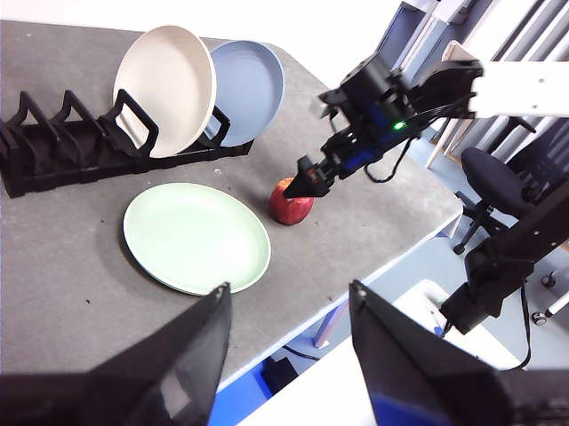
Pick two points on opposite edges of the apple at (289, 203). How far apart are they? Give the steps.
Real span ~ 6.7 cm
Edges: (274, 189), (304, 217)
Span in pixels = sqrt((304 - 274)**2 + (217 - 189)**2) = 41 px
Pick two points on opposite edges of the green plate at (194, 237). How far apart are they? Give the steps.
Real span ~ 19.8 cm
Edges: (126, 211), (266, 267)
Span in pixels = sqrt((266 - 126)**2 + (267 - 211)**2) = 151 px
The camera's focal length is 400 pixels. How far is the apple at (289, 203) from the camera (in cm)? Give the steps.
Distance = focal length * real span / span in pixels = 400 * 6.7 / 41 = 65.4 cm
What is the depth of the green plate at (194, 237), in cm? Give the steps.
Distance = focal length * real span / span in pixels = 400 * 19.8 / 151 = 52.5 cm
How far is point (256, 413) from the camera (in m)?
0.437
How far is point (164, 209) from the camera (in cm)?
57.2
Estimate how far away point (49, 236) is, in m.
0.474
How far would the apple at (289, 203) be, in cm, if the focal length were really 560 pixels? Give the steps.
Distance = focal length * real span / span in pixels = 560 * 6.7 / 41 = 91.5 cm
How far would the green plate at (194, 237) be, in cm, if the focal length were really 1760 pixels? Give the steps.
Distance = focal length * real span / span in pixels = 1760 * 19.8 / 151 = 230.8 cm
